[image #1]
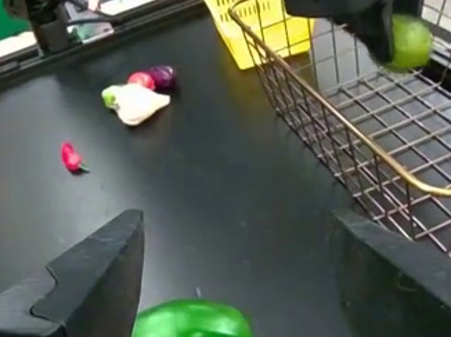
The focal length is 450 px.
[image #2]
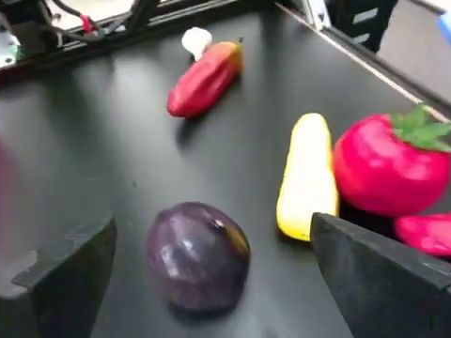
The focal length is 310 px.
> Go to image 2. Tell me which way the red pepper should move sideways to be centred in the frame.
Left
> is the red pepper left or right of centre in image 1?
Left
